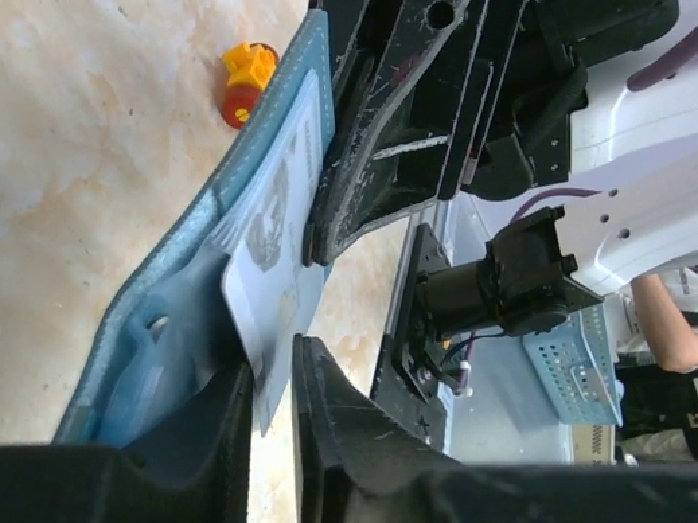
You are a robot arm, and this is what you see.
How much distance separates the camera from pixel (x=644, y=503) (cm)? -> around 3.4cm
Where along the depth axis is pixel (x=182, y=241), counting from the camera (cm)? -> around 9.9cm
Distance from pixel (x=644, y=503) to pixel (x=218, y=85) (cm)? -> around 37.0cm
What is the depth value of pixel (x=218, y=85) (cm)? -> around 36.7cm
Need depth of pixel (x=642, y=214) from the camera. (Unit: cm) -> around 43.4cm
